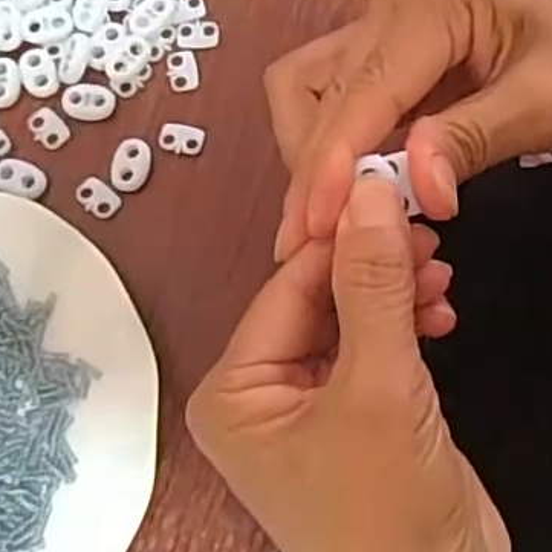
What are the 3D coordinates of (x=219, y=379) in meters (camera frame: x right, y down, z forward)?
(-0.015, 0.028, 0.239)

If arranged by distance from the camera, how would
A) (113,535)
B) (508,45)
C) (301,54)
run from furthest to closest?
(113,535), (301,54), (508,45)

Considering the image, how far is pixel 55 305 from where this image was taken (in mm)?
349

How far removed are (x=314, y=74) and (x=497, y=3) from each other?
6.2cm

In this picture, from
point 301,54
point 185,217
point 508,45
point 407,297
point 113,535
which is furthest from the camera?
point 185,217

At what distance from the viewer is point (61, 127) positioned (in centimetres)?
37.3

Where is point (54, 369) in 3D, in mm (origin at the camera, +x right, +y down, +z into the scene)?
(-86, 35, 348)

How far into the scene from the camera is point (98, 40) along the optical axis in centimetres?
37.1

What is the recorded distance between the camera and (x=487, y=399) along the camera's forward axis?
0.404 m

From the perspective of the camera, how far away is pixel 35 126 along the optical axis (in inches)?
14.66

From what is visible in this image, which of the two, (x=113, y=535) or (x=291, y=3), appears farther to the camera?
(x=291, y=3)

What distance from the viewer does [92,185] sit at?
0.366 m

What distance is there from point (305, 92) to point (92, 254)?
12.2 cm

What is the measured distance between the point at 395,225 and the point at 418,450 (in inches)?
2.29

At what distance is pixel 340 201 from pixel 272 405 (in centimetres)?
5.7

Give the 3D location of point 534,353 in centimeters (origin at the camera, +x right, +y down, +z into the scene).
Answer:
(12.2, 3.6, 40.8)

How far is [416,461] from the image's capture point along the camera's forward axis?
0.209 m

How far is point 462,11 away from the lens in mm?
242

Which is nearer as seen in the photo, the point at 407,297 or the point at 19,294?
the point at 407,297

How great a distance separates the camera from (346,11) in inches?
14.78

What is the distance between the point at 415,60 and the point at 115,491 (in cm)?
19.6

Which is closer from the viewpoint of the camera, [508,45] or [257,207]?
[508,45]

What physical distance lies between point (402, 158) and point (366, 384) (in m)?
0.068
